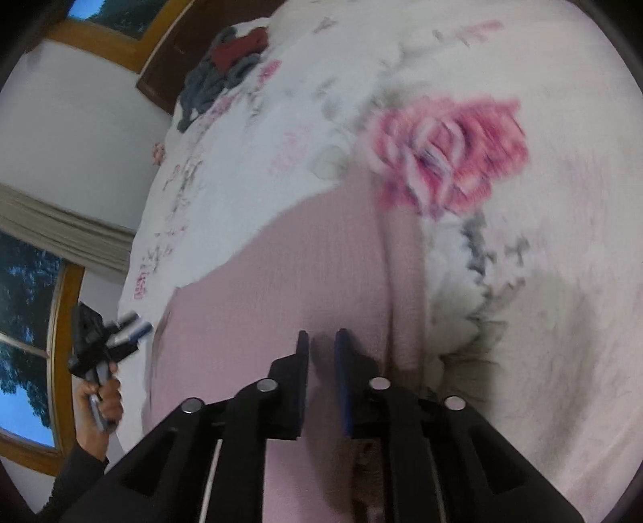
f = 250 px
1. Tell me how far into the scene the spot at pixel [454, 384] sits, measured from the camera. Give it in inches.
3.7 in
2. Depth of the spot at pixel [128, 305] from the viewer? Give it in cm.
68.4 cm
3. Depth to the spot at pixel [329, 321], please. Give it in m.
0.151 m
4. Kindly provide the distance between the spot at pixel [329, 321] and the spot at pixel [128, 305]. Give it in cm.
88.4 cm
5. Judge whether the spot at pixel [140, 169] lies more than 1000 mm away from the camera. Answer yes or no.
Yes
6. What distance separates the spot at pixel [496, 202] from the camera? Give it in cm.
10.0 cm
